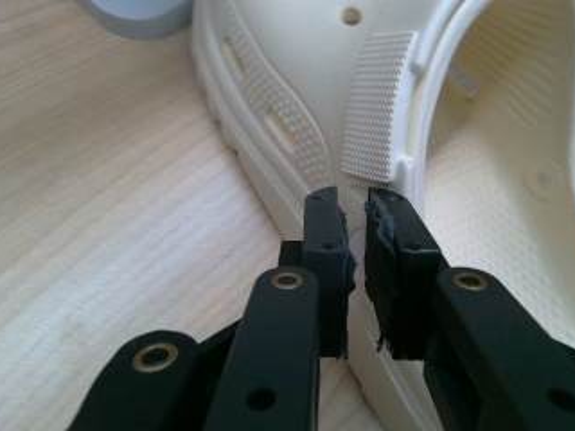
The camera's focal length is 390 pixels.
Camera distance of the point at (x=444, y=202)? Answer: 7.1 inches.
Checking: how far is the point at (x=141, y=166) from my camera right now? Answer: 6.5 inches.
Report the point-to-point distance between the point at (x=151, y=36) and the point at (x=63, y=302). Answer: 4.9 inches.
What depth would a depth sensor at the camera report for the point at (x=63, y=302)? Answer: 5.7 inches.
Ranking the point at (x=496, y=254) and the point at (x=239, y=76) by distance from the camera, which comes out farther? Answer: The point at (x=496, y=254).
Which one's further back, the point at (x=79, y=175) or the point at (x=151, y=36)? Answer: The point at (x=151, y=36).
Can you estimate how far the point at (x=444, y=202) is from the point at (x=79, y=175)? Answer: 6.2 inches.
